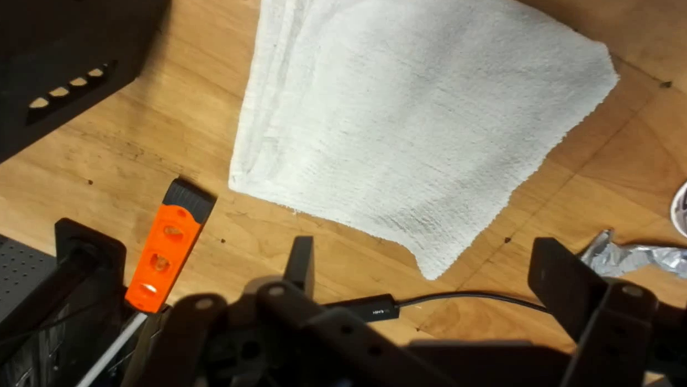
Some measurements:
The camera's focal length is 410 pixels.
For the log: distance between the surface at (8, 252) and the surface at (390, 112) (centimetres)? About 126.1 centimetres apart.
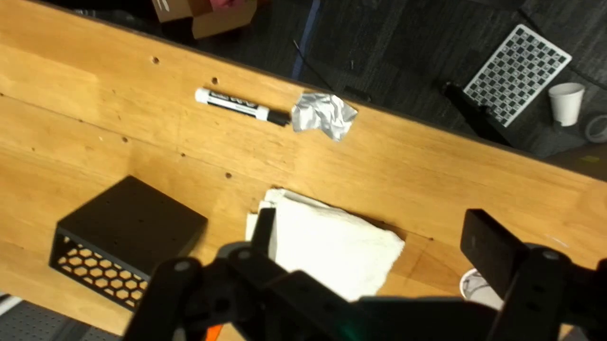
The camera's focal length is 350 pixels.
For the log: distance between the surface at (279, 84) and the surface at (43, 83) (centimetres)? About 34.1 centimetres apart.
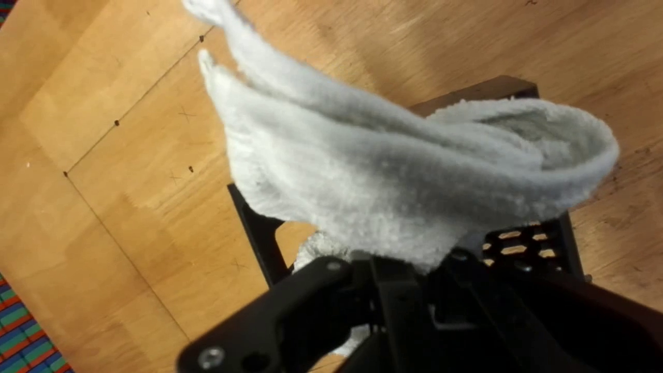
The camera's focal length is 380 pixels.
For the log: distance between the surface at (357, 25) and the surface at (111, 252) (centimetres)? About 35.3 centimetres apart.
